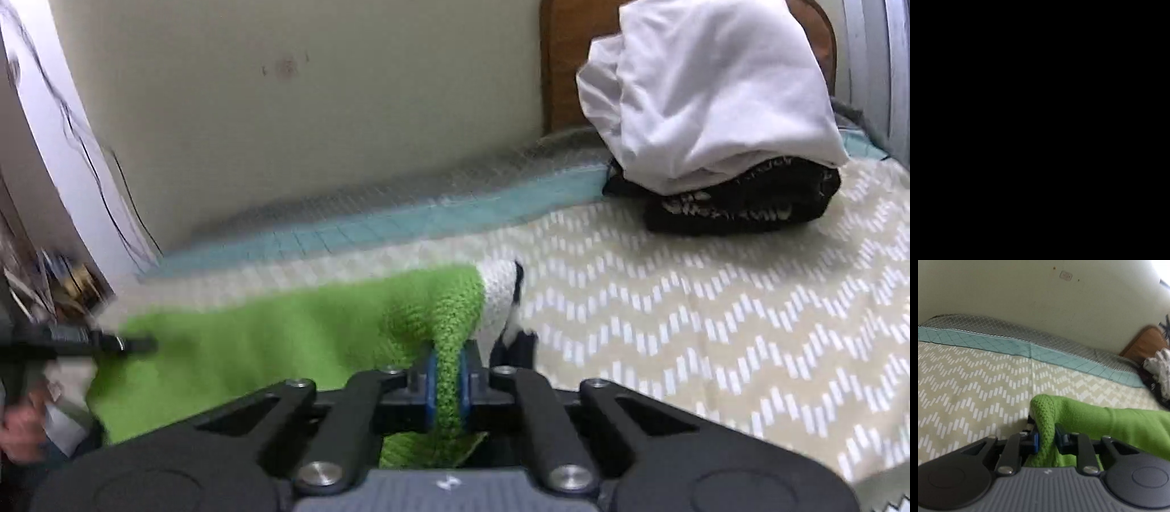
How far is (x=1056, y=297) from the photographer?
0.354 meters

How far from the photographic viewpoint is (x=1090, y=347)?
0.468 meters

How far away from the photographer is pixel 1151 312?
364mm

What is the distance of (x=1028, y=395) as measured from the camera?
217 mm

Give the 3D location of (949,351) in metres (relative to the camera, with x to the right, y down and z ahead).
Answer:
(-0.190, -0.071, 0.235)

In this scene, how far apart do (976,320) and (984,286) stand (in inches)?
4.21

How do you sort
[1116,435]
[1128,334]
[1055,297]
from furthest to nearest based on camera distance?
[1128,334] → [1055,297] → [1116,435]

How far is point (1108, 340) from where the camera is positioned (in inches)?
17.84

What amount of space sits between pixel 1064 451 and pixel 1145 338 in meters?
0.544

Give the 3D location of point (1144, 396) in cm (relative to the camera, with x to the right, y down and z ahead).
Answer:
(30.4, 2.7, 35.7)

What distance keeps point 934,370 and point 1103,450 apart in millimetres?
256

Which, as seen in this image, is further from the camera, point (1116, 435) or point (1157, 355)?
point (1157, 355)

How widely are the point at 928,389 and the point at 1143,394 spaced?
0.513 m

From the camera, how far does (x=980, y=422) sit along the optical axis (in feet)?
0.513

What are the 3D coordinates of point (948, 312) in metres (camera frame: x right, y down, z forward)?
(-0.304, -0.236, 0.334)

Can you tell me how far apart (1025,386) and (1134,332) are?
462mm

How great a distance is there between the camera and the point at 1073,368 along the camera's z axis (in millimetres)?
328

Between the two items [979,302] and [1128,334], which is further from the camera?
[1128,334]

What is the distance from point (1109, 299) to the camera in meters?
0.352

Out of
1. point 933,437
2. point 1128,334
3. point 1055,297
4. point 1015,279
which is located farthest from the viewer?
point 1128,334

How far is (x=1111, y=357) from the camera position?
0.469 m

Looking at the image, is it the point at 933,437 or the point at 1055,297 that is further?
the point at 1055,297

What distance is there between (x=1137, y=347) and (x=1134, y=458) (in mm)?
532
